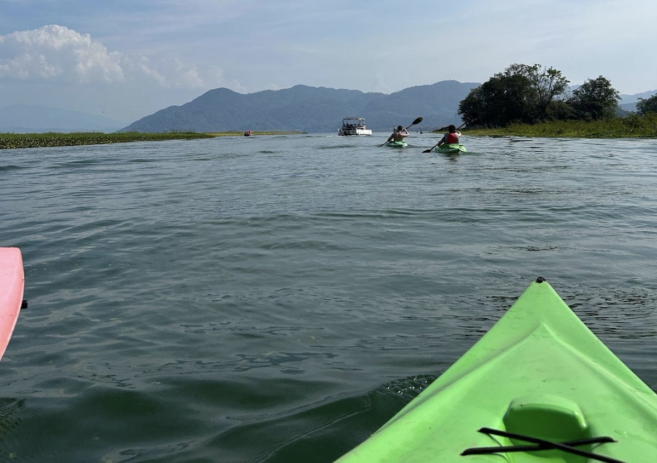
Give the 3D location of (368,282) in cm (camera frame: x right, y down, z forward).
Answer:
(41, 51, 541)

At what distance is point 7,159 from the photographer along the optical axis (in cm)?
2367

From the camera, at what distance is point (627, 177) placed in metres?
13.2

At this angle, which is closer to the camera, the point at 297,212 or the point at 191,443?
the point at 191,443

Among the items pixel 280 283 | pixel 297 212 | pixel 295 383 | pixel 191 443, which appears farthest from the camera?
pixel 297 212

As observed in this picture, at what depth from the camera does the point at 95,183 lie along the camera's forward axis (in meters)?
14.6

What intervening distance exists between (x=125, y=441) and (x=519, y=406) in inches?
80.4

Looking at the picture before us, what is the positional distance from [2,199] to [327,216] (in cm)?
767

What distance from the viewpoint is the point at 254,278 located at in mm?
5672

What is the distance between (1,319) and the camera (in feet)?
9.97

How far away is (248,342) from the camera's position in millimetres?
4125

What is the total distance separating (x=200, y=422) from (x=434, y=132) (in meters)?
63.7

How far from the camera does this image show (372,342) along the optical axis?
4.04 meters

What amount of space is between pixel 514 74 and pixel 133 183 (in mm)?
53115

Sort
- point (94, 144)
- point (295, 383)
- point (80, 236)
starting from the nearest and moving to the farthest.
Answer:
point (295, 383)
point (80, 236)
point (94, 144)

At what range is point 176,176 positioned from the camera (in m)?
16.2

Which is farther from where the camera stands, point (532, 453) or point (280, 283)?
point (280, 283)

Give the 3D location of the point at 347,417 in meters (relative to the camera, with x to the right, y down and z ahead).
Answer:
(0.11, 1.04, 3.02)

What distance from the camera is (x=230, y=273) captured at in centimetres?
589

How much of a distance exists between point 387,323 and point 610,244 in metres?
3.92

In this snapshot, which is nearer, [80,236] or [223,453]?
[223,453]

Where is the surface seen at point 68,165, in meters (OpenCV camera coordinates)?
(-9.75, -2.46, 20.11)

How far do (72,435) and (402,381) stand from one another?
1.94m
